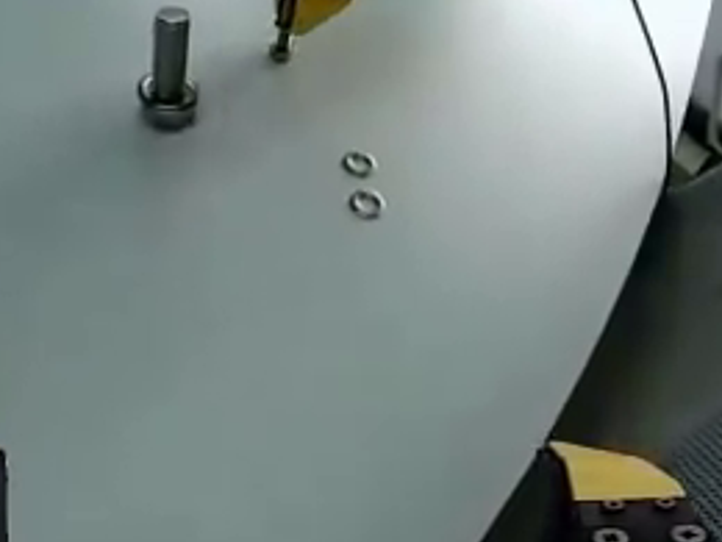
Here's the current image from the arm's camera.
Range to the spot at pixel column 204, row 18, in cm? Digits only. 38.9
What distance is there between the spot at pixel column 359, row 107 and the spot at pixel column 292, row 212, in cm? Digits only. 10.9
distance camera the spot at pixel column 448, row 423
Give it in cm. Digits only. 24.8
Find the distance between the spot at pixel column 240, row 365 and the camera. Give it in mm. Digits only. 237
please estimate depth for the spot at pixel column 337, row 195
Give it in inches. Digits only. 12.2
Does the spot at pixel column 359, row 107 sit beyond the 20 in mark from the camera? no
